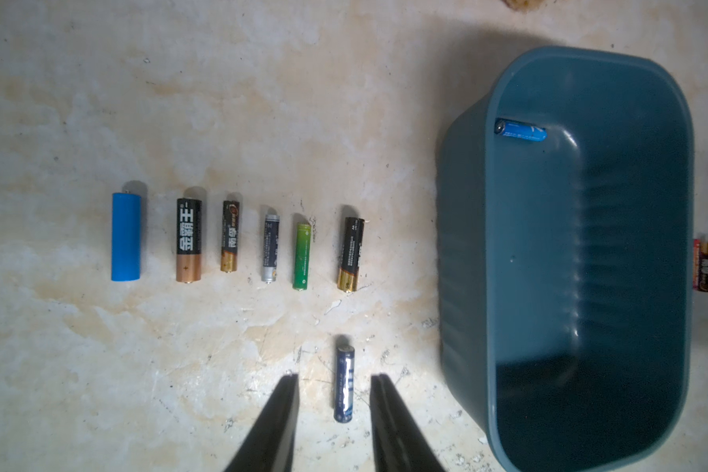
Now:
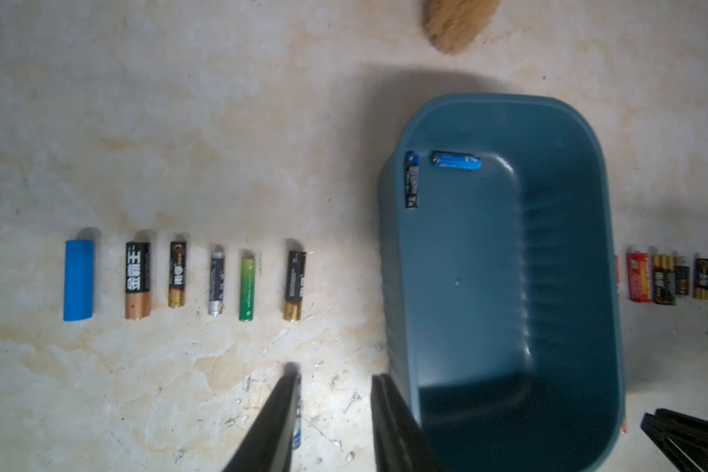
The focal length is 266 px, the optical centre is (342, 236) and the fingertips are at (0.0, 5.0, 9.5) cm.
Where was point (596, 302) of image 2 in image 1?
[666, 284]
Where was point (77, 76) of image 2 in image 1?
[120, 7]
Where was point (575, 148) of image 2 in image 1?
[658, 118]
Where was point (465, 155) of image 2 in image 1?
[531, 124]
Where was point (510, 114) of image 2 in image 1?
[593, 77]
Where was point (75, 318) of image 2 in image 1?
[123, 278]
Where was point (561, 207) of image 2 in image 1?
[631, 184]
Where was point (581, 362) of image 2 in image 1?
[641, 345]
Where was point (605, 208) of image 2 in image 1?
[688, 184]
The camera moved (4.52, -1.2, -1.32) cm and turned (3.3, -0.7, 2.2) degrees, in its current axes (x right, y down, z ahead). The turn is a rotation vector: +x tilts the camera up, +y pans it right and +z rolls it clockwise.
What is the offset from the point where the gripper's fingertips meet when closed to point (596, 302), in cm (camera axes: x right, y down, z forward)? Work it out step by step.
Match in image 1: (666, 284)
Lens distortion: small
With the camera's turn undone = (666, 284) rotated by (-3.3, 0.7, -2.2) degrees = (680, 288)
Parallax in x = 680 - 596 = 84 px
Pixels from centre = 680 - 342 = 338 px
Depth = (focal length * move right - pixels from centre * move ahead) / parallax = (266 * 4.52 - 338 * (-1.32)) / 84 = (1202.32 - (-446.16)) / 84 = 1648.48 / 84 = 19.6 cm
Right of the camera ~ 18.9 cm
Down from the camera ~ 4.6 cm
From the fingertips = (right, down, depth) - fingertips = (18.9, 4.6, 19.6) - (0.0, 5.0, 9.5) = (18.9, -0.4, 10.1) cm
Between the fingers? no
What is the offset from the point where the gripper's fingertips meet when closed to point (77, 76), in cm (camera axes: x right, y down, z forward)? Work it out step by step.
Match in image 1: (120, 7)
Lens distortion: small
With the camera's turn undone = (120, 7) rotated by (-3.3, 0.7, -2.2) degrees = (127, 42)
Parallax in x = 127 - 77 = 50 px
Pixels from centre = 127 - 342 = -215 px
Depth = (focal length * move right - pixels from centre * move ahead) / parallax = (266 * 4.52 - (-215) * (-1.32)) / 50 = (1202.32 - 283.8) / 50 = 918.52 / 50 = 18.4 cm
Right of the camera ~ -18.4 cm
Down from the camera ~ -10.5 cm
From the fingertips = (right, down, depth) - fingertips = (-18.4, -10.5, 18.4) - (0.0, 5.0, 9.5) = (-18.4, -15.5, 8.9) cm
Between the fingers? no
